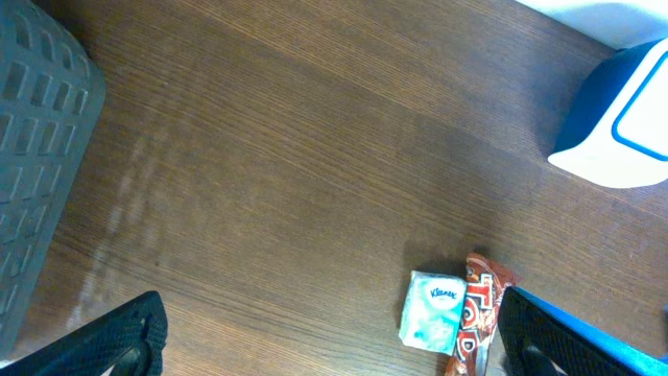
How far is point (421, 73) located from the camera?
35.3 centimetres

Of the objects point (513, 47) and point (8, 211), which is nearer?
point (8, 211)

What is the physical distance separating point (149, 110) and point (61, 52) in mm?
90

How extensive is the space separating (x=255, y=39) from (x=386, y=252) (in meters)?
0.26

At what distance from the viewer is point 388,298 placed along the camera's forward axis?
36.0cm

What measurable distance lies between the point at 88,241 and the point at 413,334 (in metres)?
0.34

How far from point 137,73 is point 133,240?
0.17 metres

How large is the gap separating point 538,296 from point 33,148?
0.48 meters

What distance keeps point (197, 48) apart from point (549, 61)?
14.52 inches

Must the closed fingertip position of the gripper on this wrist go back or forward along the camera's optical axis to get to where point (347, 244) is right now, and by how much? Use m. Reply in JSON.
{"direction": "forward", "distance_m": 0.259}

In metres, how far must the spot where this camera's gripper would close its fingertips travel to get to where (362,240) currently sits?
0.26

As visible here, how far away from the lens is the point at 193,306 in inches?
13.60

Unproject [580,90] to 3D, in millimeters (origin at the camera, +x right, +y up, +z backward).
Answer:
(266, 107, -364)

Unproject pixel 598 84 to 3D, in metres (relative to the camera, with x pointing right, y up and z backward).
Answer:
(0.259, 0.104, -0.331)

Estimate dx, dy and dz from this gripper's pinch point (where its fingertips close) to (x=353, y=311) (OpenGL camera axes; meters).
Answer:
(0.020, -0.096, -0.263)

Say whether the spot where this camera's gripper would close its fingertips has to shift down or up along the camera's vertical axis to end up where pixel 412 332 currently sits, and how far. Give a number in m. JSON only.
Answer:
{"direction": "down", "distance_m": 0.109}

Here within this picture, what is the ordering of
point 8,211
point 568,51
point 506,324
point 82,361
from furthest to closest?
1. point 568,51
2. point 8,211
3. point 506,324
4. point 82,361

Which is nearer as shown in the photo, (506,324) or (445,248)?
(506,324)

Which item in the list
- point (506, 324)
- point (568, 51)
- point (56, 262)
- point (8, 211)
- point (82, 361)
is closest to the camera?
point (82, 361)

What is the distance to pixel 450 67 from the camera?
0.35 m

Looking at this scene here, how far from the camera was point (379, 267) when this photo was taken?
35.8 cm

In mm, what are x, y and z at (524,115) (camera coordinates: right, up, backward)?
(203, 79, -362)

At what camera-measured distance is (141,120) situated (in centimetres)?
33.5

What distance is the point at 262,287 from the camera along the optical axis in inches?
13.78

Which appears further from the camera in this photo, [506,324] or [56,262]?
[56,262]

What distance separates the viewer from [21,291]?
307 millimetres

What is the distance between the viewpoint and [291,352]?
35.5 centimetres
